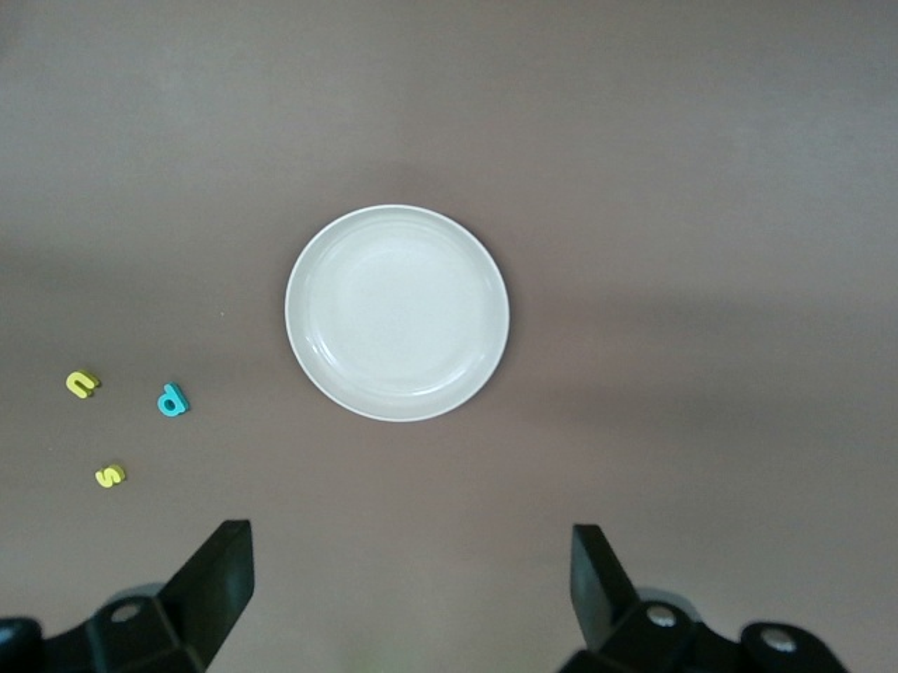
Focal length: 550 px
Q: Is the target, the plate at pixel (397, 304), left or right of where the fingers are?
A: Left.
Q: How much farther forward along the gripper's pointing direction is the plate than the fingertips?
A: 34.6 cm.
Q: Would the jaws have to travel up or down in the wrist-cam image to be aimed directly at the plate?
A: Up.
